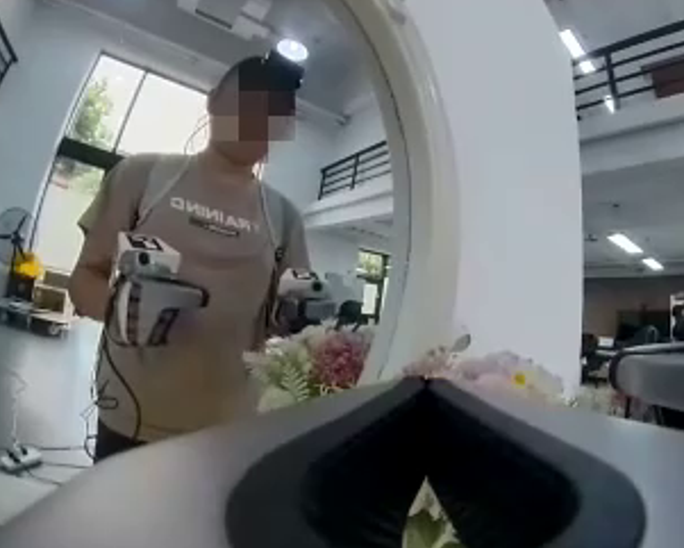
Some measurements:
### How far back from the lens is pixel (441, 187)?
13 inches

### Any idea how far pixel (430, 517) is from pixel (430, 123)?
14 inches

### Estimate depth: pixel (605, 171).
82 inches

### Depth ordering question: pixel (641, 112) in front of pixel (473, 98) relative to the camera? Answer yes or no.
no

